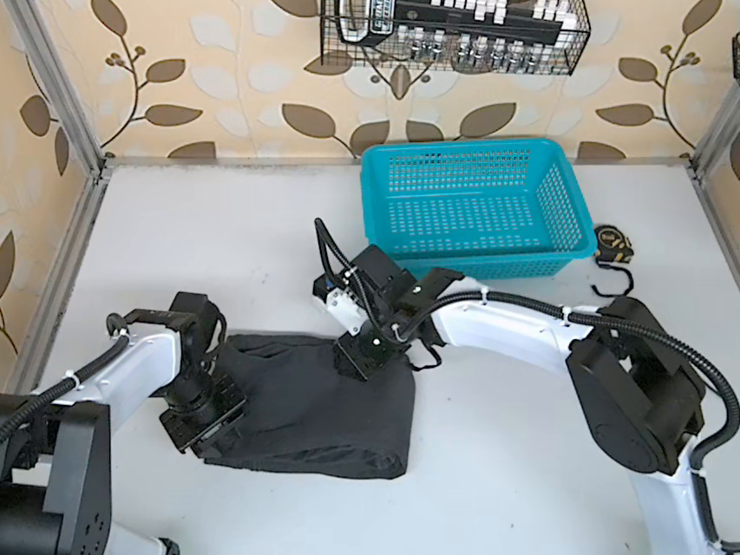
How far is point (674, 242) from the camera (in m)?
1.110
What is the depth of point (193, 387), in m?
0.741
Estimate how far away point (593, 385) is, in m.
0.518
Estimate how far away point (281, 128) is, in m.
1.212
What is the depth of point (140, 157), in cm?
126.6
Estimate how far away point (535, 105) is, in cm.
116.7
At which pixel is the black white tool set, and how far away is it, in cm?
(370, 9), 86.6 cm
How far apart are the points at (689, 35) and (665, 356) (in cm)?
71.8
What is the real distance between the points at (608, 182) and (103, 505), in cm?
104.5
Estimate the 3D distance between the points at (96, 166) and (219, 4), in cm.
44.5
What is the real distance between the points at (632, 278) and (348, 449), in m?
0.563
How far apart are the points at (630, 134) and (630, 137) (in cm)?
0.7
